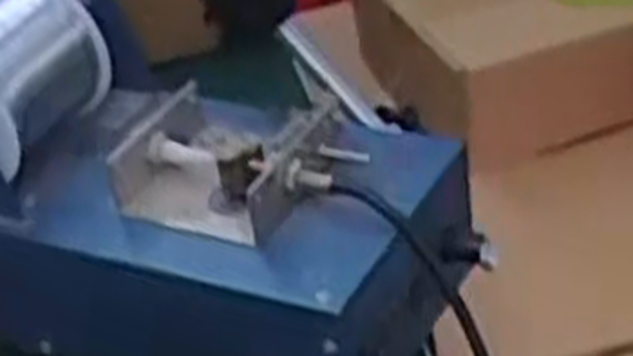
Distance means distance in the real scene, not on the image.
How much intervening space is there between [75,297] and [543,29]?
19.86 inches

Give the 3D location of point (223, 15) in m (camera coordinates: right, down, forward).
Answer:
(-0.038, -0.066, 0.581)

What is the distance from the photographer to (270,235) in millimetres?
509

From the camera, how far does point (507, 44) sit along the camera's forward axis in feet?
3.19

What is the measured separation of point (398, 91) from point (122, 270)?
57.7 centimetres

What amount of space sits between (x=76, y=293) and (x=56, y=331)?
3.1 centimetres

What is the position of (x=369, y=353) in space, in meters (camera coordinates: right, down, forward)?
(0.019, 0.063, 0.503)

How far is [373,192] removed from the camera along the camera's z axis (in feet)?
1.68

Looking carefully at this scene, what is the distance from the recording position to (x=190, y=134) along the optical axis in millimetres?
562

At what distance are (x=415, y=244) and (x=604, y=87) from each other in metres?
0.50

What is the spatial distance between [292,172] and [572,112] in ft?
1.66

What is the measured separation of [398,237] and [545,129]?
1.698 ft

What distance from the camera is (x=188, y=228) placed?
20.50 inches

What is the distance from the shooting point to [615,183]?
0.93 m

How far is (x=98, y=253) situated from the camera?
1.704 feet

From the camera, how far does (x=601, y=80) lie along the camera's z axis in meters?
0.96

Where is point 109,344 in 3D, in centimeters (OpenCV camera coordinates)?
(-8.2, 6.6, 55.2)

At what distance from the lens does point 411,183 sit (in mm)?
504
